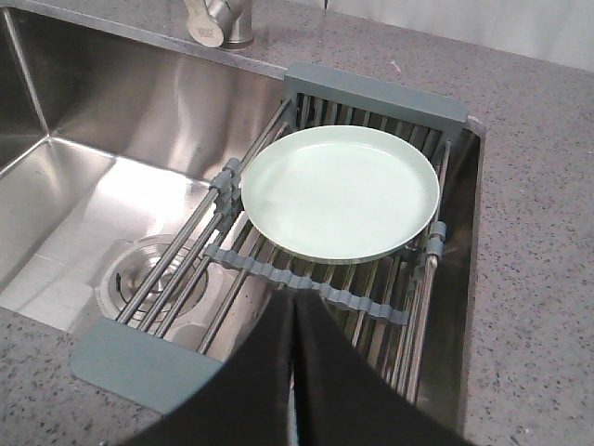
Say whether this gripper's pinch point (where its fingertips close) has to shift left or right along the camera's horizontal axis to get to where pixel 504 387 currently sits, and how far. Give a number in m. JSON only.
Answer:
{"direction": "right", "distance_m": 0.114}

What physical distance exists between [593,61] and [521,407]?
46.8cm

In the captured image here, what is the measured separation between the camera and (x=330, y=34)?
561 millimetres

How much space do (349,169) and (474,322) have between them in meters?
0.211

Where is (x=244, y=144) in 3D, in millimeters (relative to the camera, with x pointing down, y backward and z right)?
(-77, -555, -62)

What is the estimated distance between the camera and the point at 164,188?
1.974 feet

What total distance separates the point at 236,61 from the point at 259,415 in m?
0.476

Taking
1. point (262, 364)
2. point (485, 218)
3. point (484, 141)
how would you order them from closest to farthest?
point (262, 364) < point (485, 218) < point (484, 141)

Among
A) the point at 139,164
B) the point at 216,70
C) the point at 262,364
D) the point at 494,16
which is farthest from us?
the point at 139,164

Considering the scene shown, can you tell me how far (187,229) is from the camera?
1.120 ft

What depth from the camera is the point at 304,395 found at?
8.4 centimetres

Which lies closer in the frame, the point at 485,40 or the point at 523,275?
the point at 523,275

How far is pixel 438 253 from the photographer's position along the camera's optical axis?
329 mm

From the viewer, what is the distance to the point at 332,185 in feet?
1.442

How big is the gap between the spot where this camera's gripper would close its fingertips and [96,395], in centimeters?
17.8

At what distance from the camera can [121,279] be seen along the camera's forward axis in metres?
0.502

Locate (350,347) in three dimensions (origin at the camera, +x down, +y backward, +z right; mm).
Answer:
(27, -88, 10)

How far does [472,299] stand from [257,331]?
23.8 centimetres

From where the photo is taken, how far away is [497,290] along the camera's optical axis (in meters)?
0.301

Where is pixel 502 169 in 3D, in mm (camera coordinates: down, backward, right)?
(-33, -396, 176)

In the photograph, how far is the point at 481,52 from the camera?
56.0 cm

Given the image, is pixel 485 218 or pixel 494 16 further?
pixel 494 16

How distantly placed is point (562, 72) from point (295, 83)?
31.9 cm

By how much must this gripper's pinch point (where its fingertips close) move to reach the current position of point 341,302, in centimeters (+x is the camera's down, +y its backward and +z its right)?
(3.2, -18.5, 3.0)

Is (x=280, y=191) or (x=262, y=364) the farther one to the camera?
(x=280, y=191)

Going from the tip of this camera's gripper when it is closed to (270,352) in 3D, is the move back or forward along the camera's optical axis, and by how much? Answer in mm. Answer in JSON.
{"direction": "back", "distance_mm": 35}

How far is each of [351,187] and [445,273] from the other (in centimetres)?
13.5
